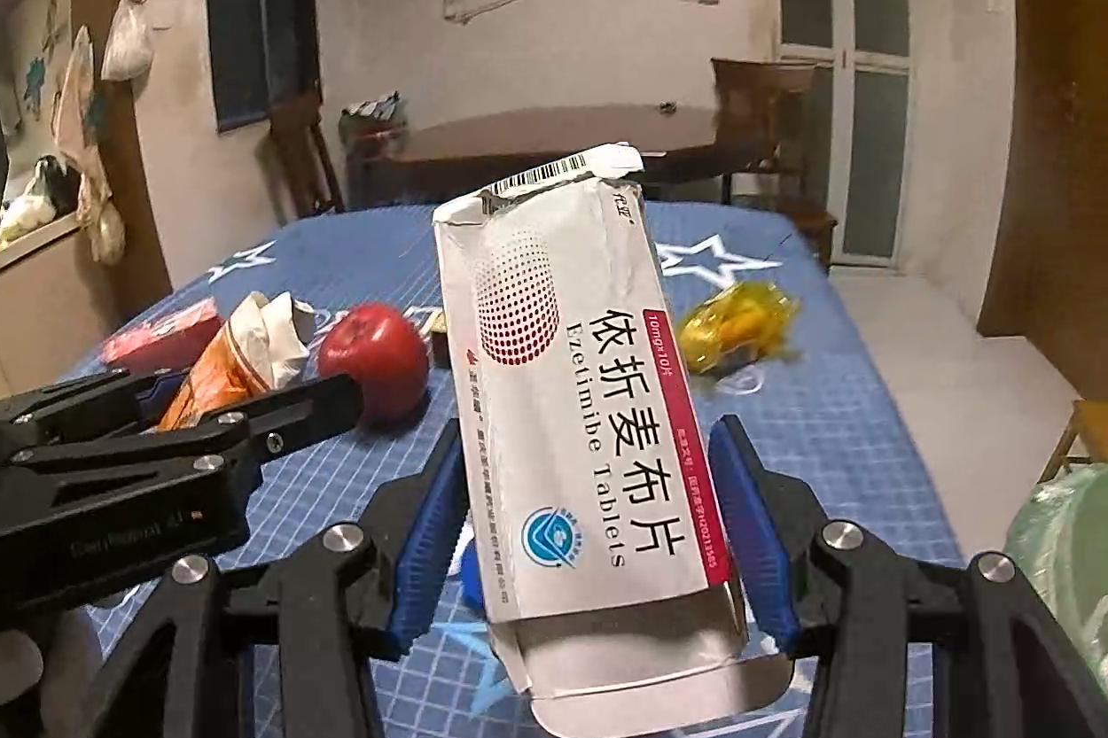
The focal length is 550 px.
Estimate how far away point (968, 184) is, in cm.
175.5
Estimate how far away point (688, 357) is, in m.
0.346
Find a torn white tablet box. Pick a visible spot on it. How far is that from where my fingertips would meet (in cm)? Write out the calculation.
Where the fingertips would meet: at (601, 453), depth ≈ 12.9 cm
Torn white tablet box: at (581, 426), depth ≈ 10.1 cm
Forward = object depth - fingertip depth = 10.1 - 12.9 = -2.8 cm
Right of the fingertips ≈ -0.4 cm
Down from the fingertips ≈ -1.3 cm
Straight-line distance = √(forward² + right² + down²) = √((-2.8)² + (-0.4)² + (-1.3)²) = 3.1 cm
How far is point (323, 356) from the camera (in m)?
0.297
